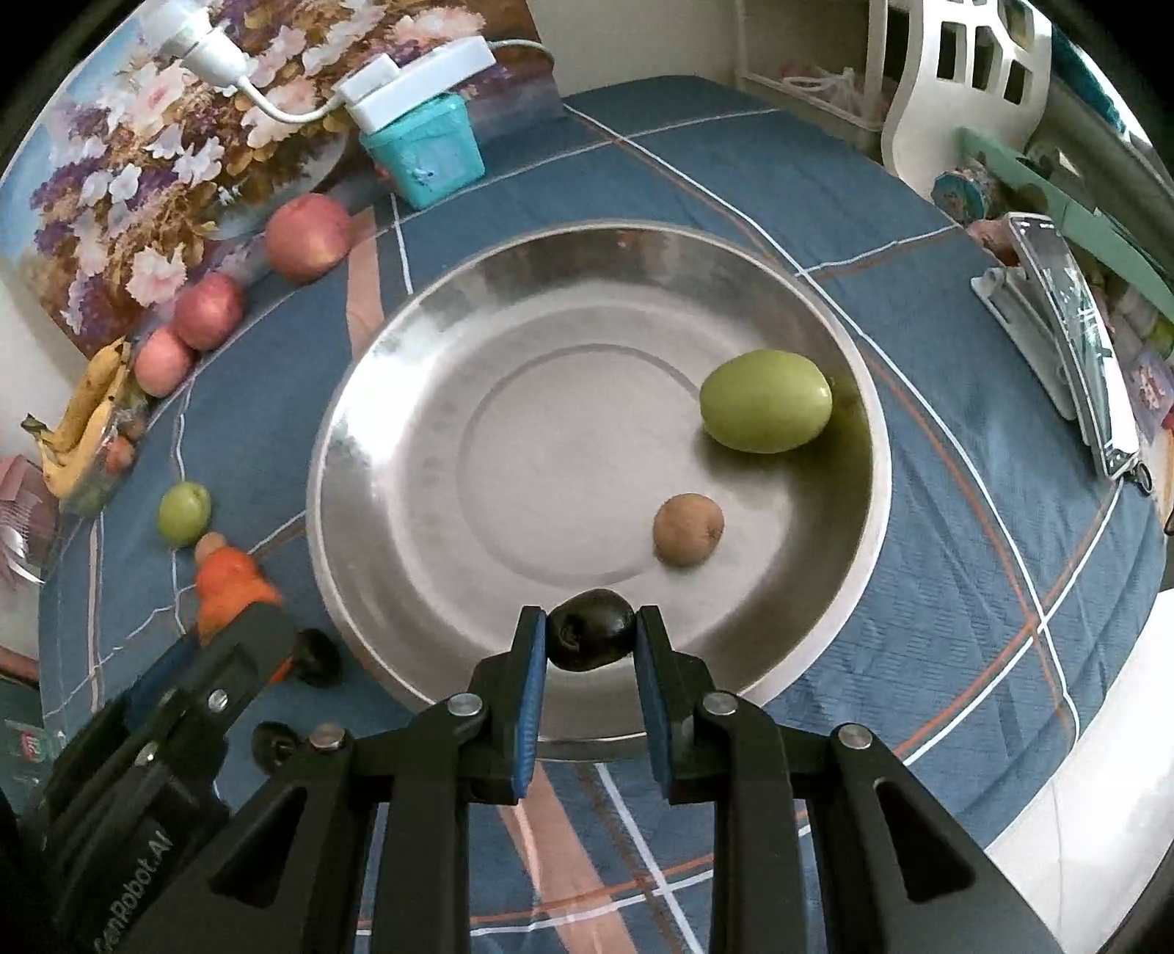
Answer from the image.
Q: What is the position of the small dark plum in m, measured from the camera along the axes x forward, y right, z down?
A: 0.109, 0.001, 0.031
